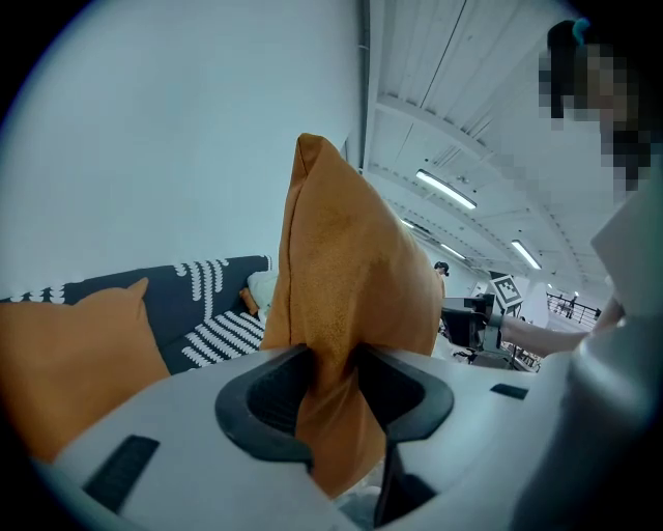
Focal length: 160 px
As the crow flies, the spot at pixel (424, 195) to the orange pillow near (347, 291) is 155.0 in.
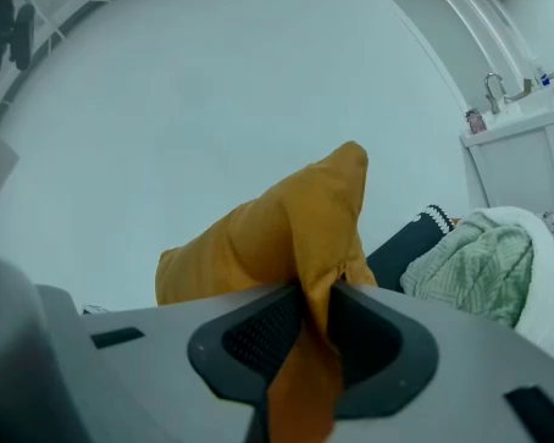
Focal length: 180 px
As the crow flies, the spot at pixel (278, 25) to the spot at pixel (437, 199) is 42.8 in.
